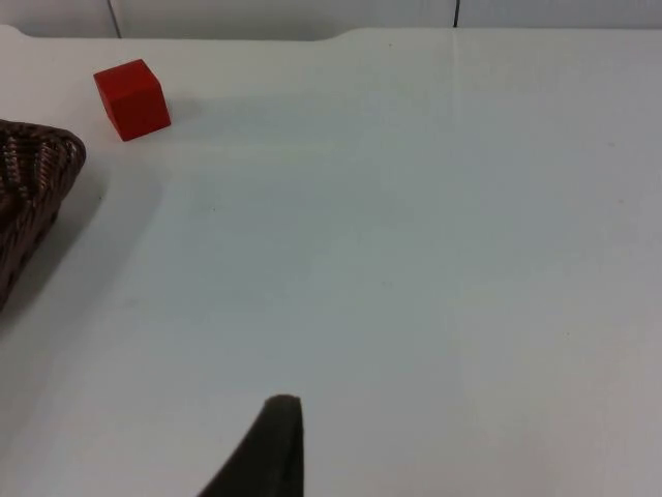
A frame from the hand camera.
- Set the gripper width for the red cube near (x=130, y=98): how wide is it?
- around 5.5 cm
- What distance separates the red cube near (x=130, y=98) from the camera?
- around 58.0 cm
